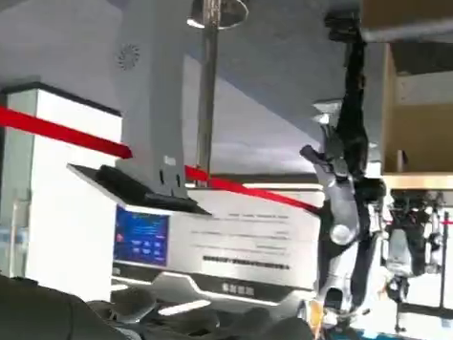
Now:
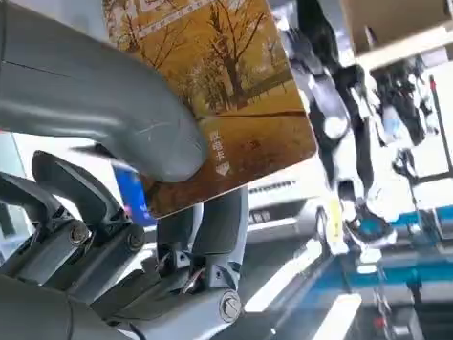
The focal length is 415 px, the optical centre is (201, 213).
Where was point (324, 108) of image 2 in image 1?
[337, 212]
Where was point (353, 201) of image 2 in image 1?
[336, 312]
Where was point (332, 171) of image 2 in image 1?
[325, 277]
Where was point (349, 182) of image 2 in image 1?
[339, 292]
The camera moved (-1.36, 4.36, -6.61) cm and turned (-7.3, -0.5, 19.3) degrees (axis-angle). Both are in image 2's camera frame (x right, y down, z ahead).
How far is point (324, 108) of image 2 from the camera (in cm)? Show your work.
Same point in image 1: (337, 212)
Lens distortion: small
With the camera's turn undone = (337, 212) rotated by (7.3, 0.5, -19.3) degrees = (326, 113)
Parallax in y = 113 − 108 = 5 px, too small to triangulate
Depth ≈ 175.0 cm
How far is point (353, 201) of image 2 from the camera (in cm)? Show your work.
Same point in image 1: (336, 312)
Lens distortion: small
With the camera's turn undone = (336, 312) rotated by (7.3, 0.5, -19.3) degrees = (354, 209)
Parallax in y = 209 − 201 = 8 px, too small to triangulate
Depth ≈ 180.8 cm
